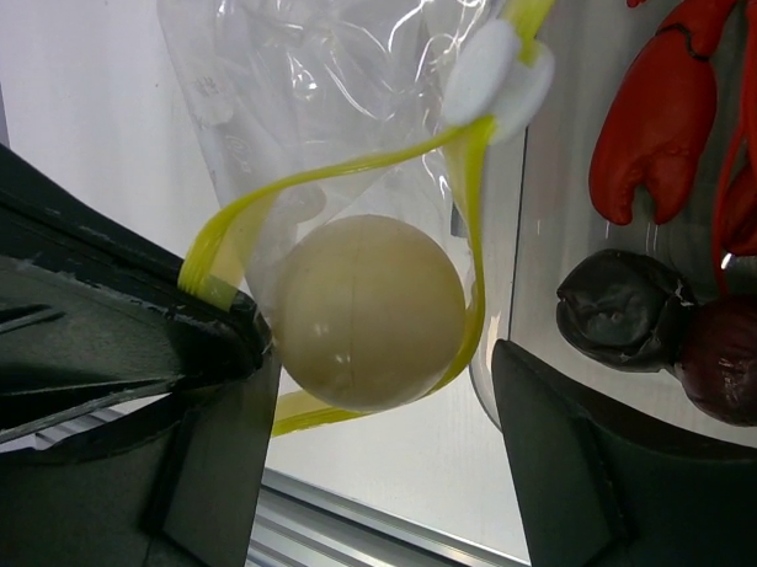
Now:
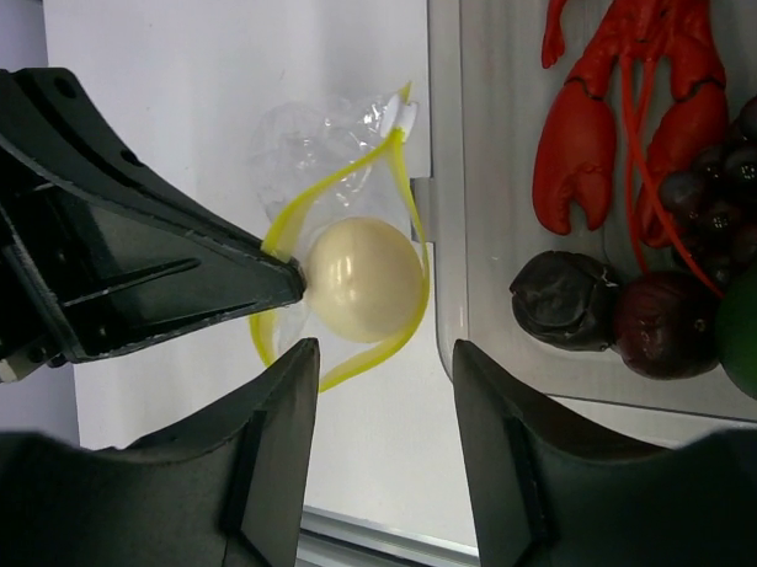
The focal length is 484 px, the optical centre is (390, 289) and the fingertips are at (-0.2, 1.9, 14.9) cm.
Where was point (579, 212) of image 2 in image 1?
[645, 199]
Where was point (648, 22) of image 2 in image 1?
out of view
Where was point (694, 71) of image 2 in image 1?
out of view
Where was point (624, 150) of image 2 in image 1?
[727, 127]
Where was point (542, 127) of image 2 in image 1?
[617, 87]
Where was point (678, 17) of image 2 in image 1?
out of view
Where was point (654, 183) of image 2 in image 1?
out of view
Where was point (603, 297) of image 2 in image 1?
[673, 316]
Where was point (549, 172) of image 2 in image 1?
[617, 148]
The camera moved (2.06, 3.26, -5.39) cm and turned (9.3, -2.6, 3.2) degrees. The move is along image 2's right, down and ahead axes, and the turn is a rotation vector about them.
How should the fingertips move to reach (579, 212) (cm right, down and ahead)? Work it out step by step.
Match in image 1: (645, 199)
Lens distortion: small
Without the rotation = (645, 199) rotated by (-9.3, 2.6, -3.2) degrees = (665, 263)
Parallax in x = 665 - 579 = 86 px
Pixels from centre = 665 - 390 = 275 px
Depth = (focal length * move right - pixels from centre * move ahead) / parallax = (484 * 2.06 - 275 * (-5.39)) / 86 = (997.04 - (-1482.25)) / 86 = 2479.29 / 86 = 28.8 cm
Right of the camera = (x - centre x) * depth / focal length = (579 - 390) * 28.8 / 484 = 11.2 cm
Down from the camera = (y - centre y) * depth / focal length = (212 - 289) * 28.8 / 484 = -4.6 cm
From the fingertips = (right, down, depth) - fingertips = (11.2, -4.6, 28.8) - (-0.2, 1.9, 14.9) = (11.4, -6.5, 13.9) cm
Would the fingertips close on that exact spot? no
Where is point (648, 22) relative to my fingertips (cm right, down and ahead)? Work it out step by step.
Match in image 1: out of view, so can't triangulate
Estimated depth: about 22.8 cm
Right of the camera: about 12.3 cm
Down from the camera: about -12.8 cm
From the fingertips = (right, down, depth) - fingertips = (12.3, -12.8, 22.8) - (-0.2, 1.9, 14.9) = (12.5, -14.7, 7.9) cm
Would the fingertips close on that exact spot? no
